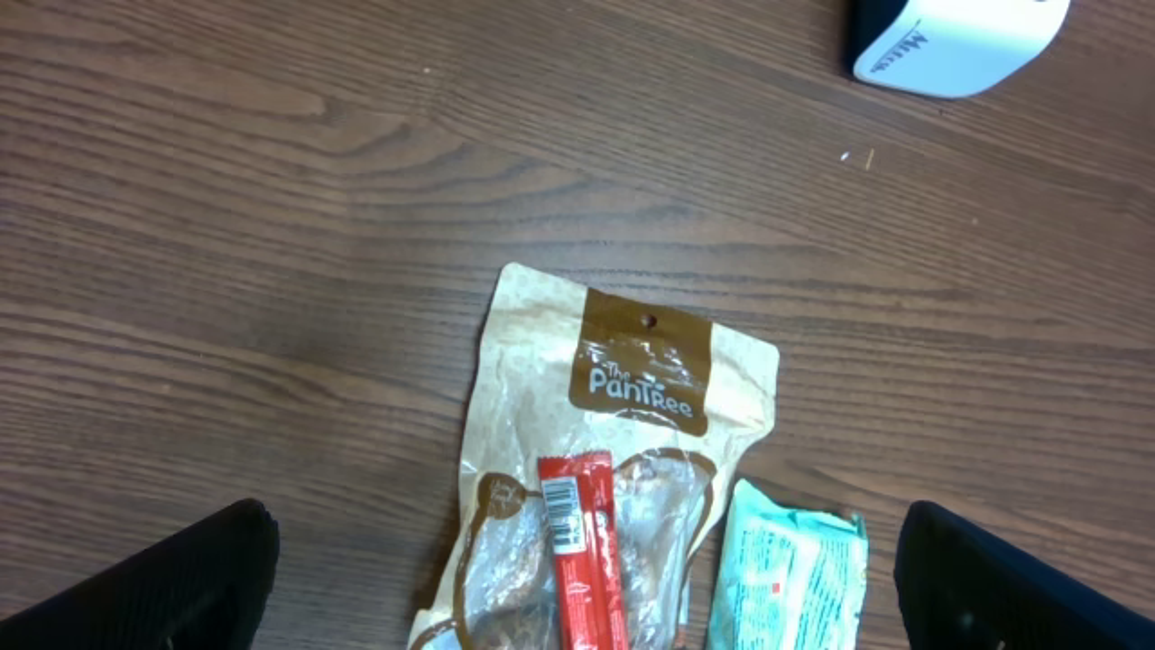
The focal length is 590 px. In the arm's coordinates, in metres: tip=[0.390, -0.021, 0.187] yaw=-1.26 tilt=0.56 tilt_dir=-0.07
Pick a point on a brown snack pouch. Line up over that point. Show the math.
Brown snack pouch: pixel (616, 376)
Spot straight below the gripper: (488, 423)
Offset right in the image ≈ 0.057 m
Offset up in the image ≈ 0.022 m
Image right, in the arm's axes = (cos(yaw), sin(yaw)) = (cos(-1.26), sin(-1.26)) = (0.306, -0.952)
Image up, in the arm's axes = (-sin(yaw), cos(yaw)) = (0.952, 0.306)
Move = offset right * image right + offset up * image up = 0.057 * (0.306, -0.952) + 0.022 * (0.952, 0.306) = (0.038, -0.048) m
Goal = tip + move = (0.390, -0.021) + (0.038, -0.048) = (0.428, -0.069) m
Distance to move = sqrt(0.038^2 + (-0.048)^2) = 0.061 m
Lined up before the move (within 0.02 m)? 0.061 >= 0.02, so no
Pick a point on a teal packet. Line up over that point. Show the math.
Teal packet: pixel (791, 575)
Spot straight below the gripper: (488, 423)
Offset right in the image ≈ 0.148 m
Offset up in the image ≈ -0.076 m
Image right, in the arm's axes = (cos(yaw), sin(yaw)) = (cos(-1.26), sin(-1.26)) = (0.306, -0.952)
Image up, in the arm's axes = (-sin(yaw), cos(yaw)) = (0.952, 0.306)
Move = offset right * image right + offset up * image up = 0.148 * (0.306, -0.952) + (-0.076) * (0.952, 0.306) = (-0.027, -0.164) m
Goal = tip + move = (0.390, -0.021) + (-0.027, -0.164) = (0.363, -0.185) m
Distance to move = sqrt((-0.027)^2 + (-0.164)^2) = 0.166 m
Lined up before the move (within 0.02 m)? 0.166 >= 0.02, so no
